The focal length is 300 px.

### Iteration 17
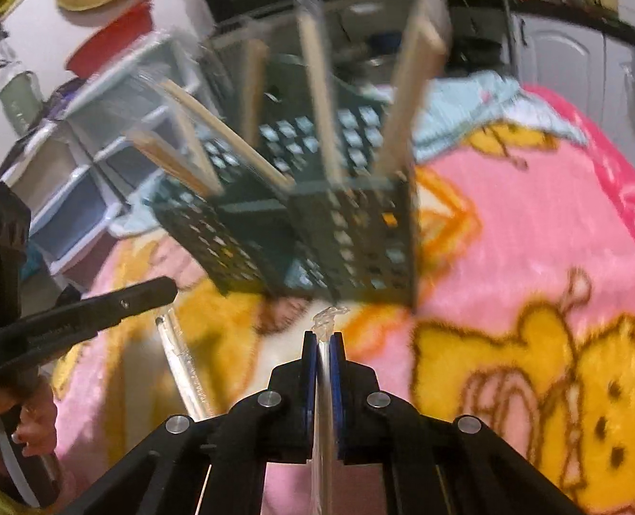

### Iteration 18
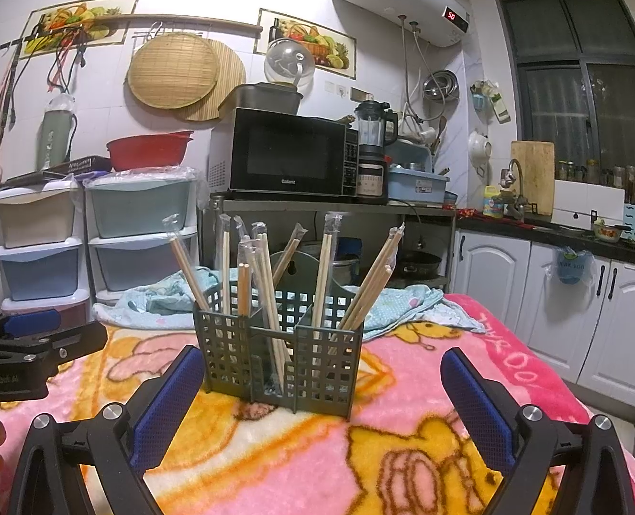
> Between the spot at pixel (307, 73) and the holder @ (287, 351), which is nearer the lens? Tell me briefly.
Should be the holder @ (287, 351).
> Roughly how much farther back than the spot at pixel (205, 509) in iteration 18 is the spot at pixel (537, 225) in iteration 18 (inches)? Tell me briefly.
47.8 in more distance.
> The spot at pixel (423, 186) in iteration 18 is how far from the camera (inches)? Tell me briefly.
Looks like 51.1 in.
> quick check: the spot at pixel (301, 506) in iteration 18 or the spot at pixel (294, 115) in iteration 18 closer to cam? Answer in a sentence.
The spot at pixel (301, 506) in iteration 18 is nearer.
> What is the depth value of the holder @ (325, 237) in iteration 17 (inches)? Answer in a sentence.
The holder @ (325, 237) in iteration 17 sits about 6.4 in away.
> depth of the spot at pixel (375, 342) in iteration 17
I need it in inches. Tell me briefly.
7.3 in or so.
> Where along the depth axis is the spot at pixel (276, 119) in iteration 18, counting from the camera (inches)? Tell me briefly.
Roughly 32.4 in.
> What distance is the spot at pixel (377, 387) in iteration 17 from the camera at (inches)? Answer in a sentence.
I'd say 3.5 in.
